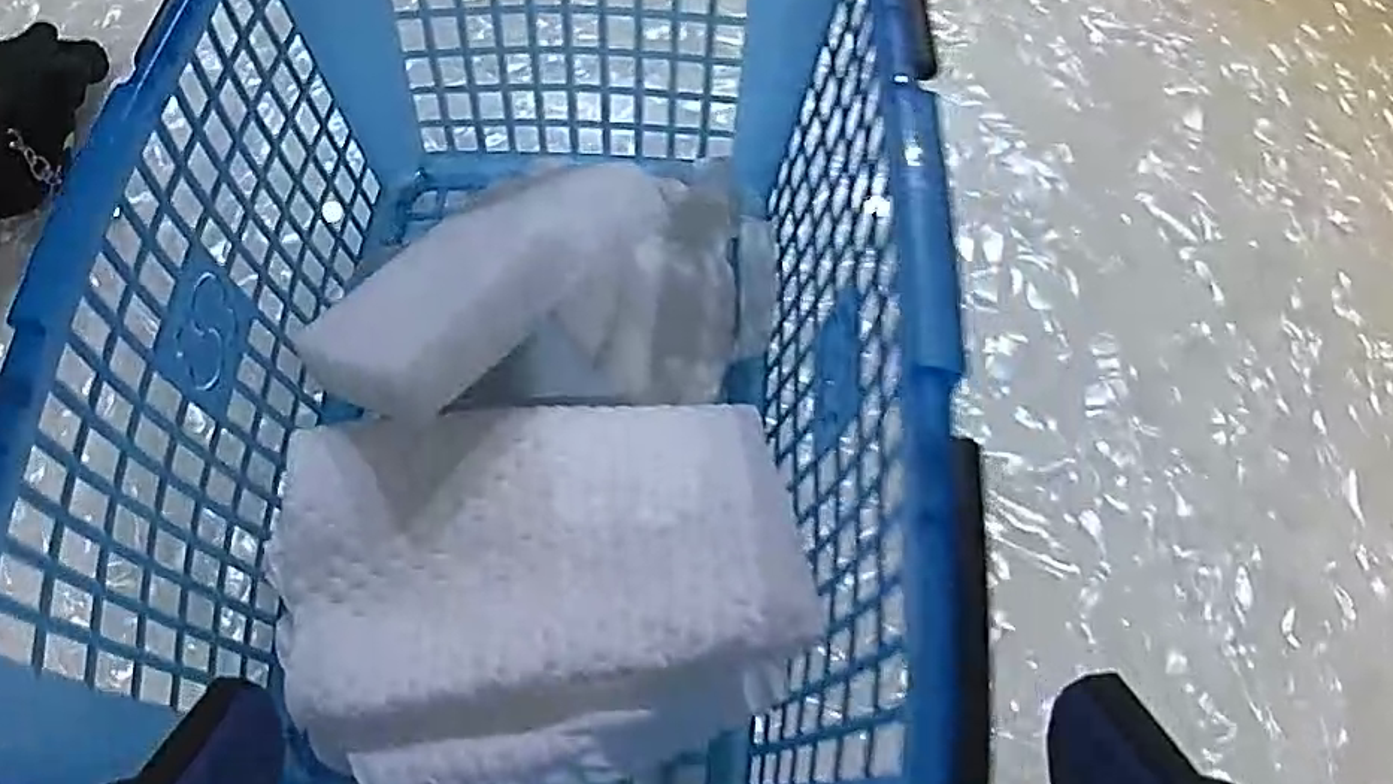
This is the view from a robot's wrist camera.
Of the white foam block @ <468, 571> and the black plush bird @ <3, 112>, how many sit further left in the photo than the black plush bird @ <3, 112>: one or none?
Answer:
none
From the camera's own point of view, is the black plush bird @ <3, 112> toward its left or right?
Answer:
left
A puck slides from the blue basket @ <409, 18> horizontally toward the left border of the image. Will it go over the image's central vertical line?
Answer:
no
After a vertical flip of this frame, where would the white foam block @ <468, 571> appear: left or right?
Answer:
left
